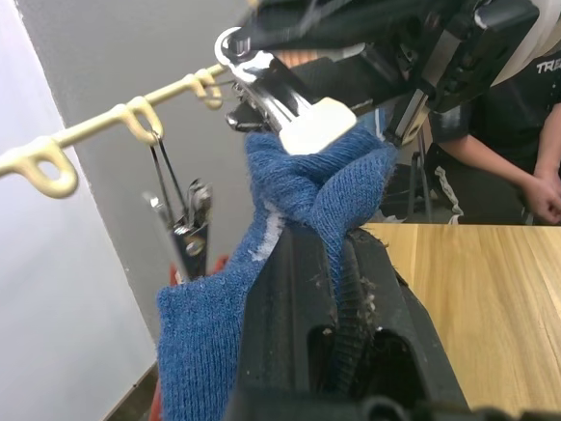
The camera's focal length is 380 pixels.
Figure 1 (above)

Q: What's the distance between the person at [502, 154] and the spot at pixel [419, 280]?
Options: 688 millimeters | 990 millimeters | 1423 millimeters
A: 688 millimeters
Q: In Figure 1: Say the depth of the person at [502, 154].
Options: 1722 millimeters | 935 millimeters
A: 935 millimeters
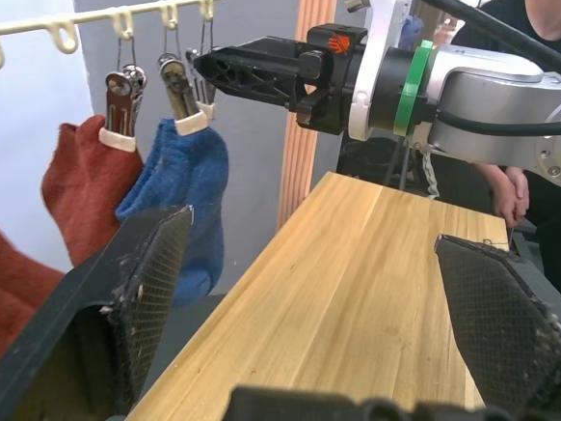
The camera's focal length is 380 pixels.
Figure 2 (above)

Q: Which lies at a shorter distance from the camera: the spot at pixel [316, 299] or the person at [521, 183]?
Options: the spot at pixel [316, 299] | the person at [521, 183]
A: the spot at pixel [316, 299]
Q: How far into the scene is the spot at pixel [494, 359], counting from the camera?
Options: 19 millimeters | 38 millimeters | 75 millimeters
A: 75 millimeters
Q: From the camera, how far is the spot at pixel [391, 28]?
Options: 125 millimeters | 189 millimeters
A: 189 millimeters
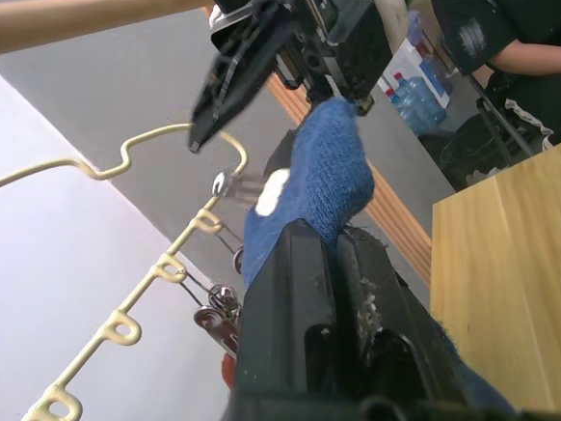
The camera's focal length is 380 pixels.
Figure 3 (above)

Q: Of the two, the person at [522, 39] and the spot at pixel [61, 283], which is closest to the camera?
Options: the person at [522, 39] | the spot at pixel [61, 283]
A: the spot at pixel [61, 283]
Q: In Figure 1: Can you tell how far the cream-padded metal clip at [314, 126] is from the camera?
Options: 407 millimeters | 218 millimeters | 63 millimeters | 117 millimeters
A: 117 millimeters
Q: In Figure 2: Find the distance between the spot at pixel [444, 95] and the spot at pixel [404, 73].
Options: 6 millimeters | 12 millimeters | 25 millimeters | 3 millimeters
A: 25 millimeters
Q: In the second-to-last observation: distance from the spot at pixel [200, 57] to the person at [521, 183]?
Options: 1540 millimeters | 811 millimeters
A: 811 millimeters
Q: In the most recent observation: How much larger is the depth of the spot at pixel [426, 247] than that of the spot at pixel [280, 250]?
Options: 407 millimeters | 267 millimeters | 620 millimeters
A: 407 millimeters
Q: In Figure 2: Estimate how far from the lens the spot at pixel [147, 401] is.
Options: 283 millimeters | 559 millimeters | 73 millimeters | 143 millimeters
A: 283 millimeters
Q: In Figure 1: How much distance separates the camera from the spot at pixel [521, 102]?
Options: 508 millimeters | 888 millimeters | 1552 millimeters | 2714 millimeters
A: 888 millimeters
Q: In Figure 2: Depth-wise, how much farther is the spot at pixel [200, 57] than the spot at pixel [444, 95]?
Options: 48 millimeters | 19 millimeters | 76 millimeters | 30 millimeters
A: 30 millimeters
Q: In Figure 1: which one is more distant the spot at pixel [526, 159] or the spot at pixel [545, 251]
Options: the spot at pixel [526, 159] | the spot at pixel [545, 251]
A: the spot at pixel [526, 159]
